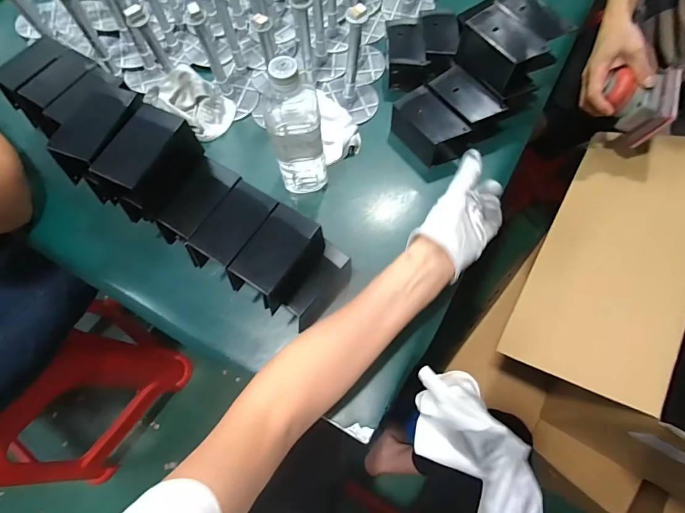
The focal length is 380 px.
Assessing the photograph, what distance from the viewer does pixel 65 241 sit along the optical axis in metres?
0.550

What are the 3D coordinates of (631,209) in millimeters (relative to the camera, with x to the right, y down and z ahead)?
(469, -77, 614)

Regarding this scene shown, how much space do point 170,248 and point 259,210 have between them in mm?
201

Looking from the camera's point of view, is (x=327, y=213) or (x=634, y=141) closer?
(x=327, y=213)

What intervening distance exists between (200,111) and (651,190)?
730mm

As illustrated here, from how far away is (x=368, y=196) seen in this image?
0.556 meters

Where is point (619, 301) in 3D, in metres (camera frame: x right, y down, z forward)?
(0.408, 0.067, 0.558)

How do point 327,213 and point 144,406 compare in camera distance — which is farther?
point 144,406

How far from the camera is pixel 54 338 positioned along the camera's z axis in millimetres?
652

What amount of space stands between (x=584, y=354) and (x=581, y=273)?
5.13 inches

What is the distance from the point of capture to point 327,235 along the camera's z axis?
529 mm

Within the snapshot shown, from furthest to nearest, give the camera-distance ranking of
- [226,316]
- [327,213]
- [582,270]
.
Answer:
1. [582,270]
2. [327,213]
3. [226,316]

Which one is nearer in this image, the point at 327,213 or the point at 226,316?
the point at 226,316

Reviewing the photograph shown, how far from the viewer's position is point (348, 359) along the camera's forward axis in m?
0.374

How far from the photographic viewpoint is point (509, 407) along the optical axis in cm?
79.6

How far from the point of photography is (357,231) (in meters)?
0.536

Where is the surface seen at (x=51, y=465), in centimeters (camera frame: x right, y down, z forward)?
(-69.3, 49.9, 90.1)

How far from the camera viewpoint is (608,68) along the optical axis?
1.920 feet

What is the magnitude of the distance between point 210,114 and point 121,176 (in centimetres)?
26.6

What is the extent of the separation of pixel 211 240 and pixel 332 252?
0.457 ft

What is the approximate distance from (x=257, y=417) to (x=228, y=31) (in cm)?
55.7

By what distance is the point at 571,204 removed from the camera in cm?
65.1

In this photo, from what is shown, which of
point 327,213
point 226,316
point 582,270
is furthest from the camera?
point 582,270
